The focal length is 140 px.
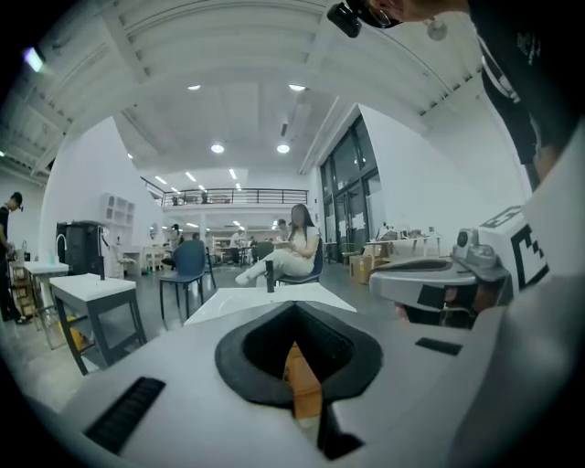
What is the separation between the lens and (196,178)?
4976 mm

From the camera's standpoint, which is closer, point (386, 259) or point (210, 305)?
point (210, 305)

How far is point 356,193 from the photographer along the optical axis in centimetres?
388.5

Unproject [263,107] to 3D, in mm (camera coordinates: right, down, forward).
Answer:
(-823, -3532, 3102)

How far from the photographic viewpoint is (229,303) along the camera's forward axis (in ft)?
1.816

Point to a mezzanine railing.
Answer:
[232, 195]

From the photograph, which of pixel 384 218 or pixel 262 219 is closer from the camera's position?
pixel 384 218

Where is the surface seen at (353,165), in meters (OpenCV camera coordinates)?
(1.854, -2.019, 3.815)

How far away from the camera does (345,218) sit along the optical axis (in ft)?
14.530

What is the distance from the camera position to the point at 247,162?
538.6 cm

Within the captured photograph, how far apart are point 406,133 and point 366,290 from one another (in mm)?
2894

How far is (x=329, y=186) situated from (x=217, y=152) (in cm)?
454.1

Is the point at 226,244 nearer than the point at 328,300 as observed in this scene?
No

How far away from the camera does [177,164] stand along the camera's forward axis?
4.282m

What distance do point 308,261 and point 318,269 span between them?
163mm

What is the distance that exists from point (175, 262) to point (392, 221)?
355.7 centimetres

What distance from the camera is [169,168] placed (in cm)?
425.2

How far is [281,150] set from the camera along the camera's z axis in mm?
5074
